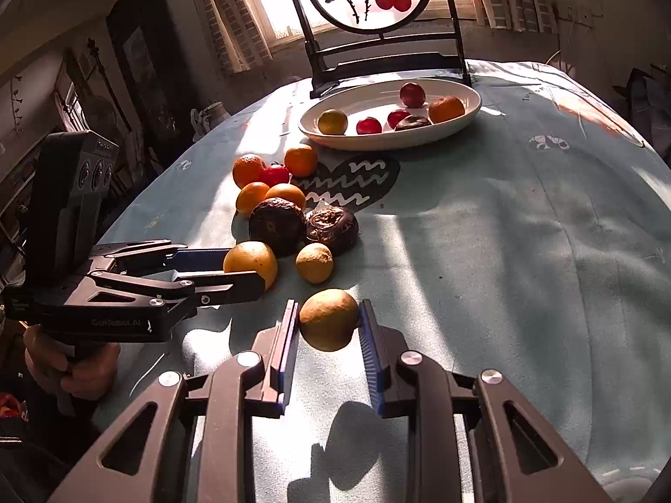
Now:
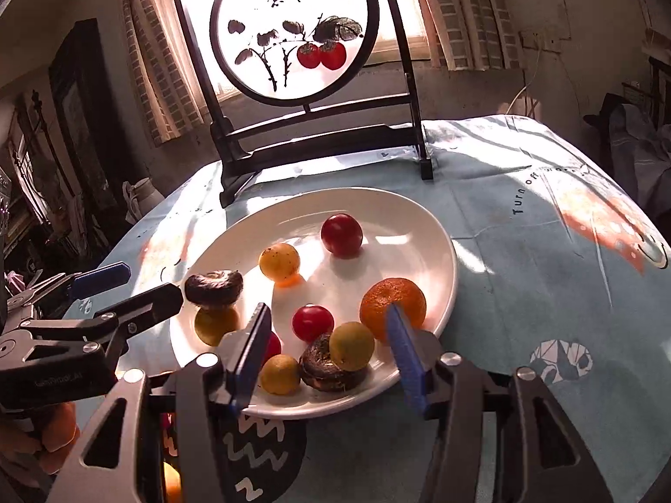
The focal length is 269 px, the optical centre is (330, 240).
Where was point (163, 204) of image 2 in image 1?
[251, 106]
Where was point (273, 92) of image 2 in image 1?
[356, 24]
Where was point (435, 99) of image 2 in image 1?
[480, 52]
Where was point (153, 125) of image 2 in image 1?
[226, 58]
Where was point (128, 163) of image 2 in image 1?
[191, 98]
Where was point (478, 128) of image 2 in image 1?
[509, 67]
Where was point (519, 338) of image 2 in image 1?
[521, 134]
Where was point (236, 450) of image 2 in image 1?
[349, 180]
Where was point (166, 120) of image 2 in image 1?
[238, 55]
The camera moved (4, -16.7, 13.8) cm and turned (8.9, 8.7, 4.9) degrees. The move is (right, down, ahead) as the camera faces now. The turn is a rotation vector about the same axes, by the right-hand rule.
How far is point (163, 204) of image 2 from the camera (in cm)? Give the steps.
Match in image 1: (251, 106)
Lens distortion: too large to triangulate
Estimated depth ≈ 54.9 cm
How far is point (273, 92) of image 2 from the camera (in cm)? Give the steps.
Match in image 1: (356, 24)
Lens distortion: too large to triangulate
Estimated depth ≈ 40.5 cm
